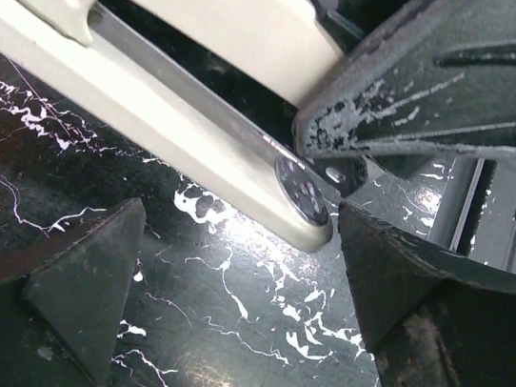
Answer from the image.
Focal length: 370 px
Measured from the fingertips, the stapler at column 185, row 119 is 6 cm away.
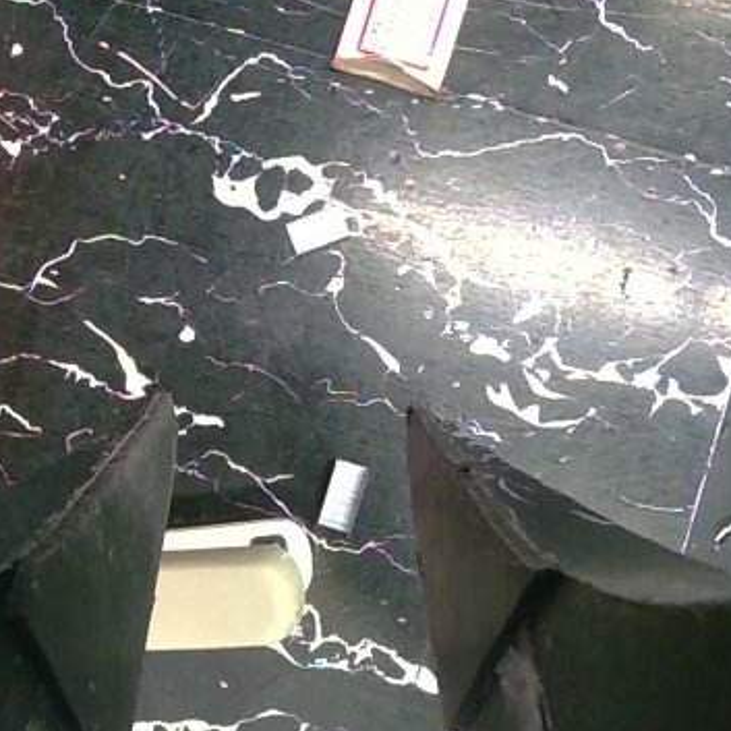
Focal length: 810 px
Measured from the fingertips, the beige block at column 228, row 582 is 12 cm away.
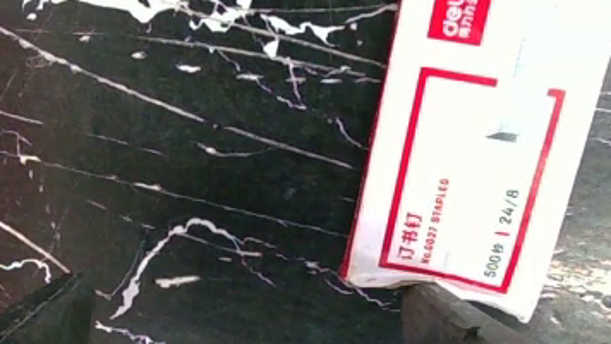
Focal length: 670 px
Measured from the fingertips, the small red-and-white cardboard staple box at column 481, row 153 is 6 cm away.
